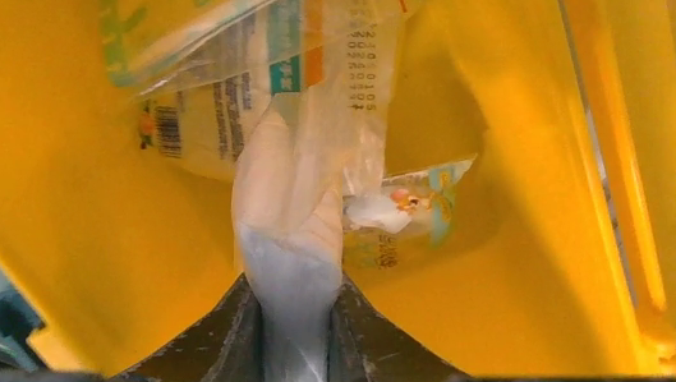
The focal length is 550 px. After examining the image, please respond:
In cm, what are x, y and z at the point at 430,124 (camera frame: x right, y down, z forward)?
(4.2, -3.1, 26.2)

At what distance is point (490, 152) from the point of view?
26.0 cm

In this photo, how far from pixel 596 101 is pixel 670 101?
0.034 metres

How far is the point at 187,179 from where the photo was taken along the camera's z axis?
0.265 m

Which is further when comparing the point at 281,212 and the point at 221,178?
the point at 221,178

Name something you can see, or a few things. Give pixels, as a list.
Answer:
- clear plastic bag (300,191)

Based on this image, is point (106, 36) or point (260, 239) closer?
point (260, 239)

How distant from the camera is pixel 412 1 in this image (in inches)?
7.47

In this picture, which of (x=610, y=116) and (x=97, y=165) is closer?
(x=610, y=116)

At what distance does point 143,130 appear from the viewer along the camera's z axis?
0.237 meters

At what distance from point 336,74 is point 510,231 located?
0.136m

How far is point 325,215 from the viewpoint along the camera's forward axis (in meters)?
0.132

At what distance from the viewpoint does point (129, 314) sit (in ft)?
0.610

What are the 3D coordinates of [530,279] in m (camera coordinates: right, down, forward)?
(0.088, 0.040, 0.257)

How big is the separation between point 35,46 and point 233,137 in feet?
0.254

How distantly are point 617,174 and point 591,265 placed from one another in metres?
0.040

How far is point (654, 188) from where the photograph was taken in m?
0.162

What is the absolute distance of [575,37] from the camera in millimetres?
135
